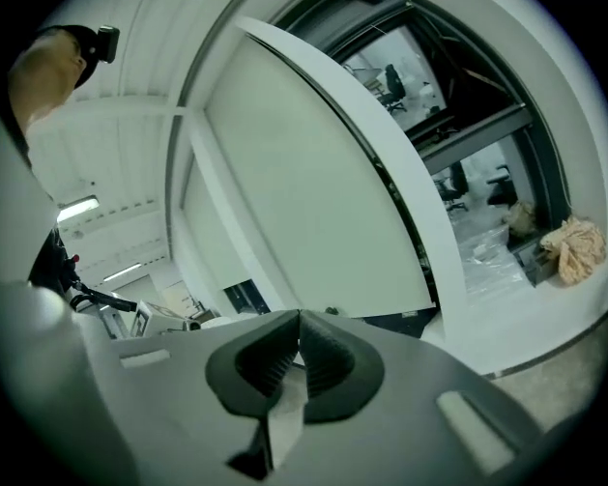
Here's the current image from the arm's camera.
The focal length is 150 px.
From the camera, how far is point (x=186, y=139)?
101.9 centimeters.
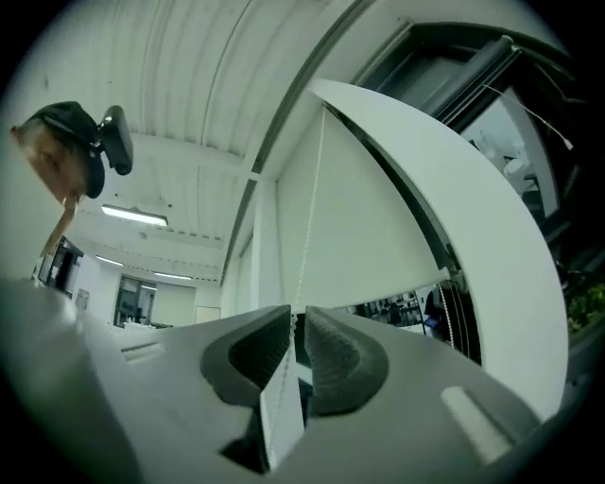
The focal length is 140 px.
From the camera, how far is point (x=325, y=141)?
61.3 centimeters.
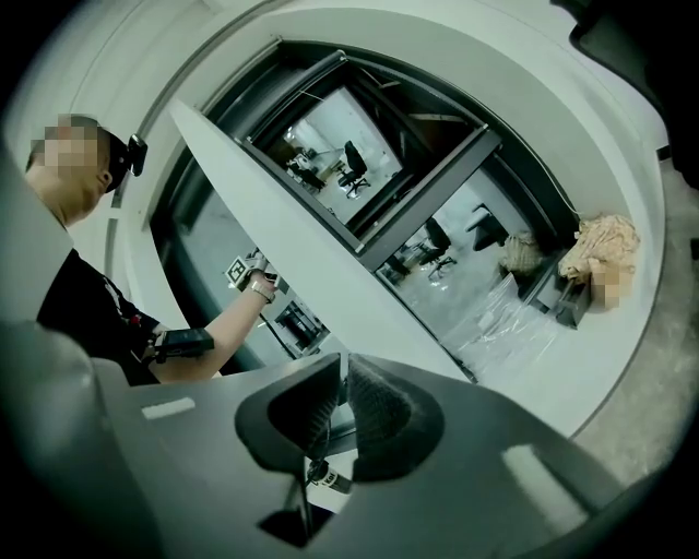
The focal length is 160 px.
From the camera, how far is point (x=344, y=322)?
23.2 centimeters.
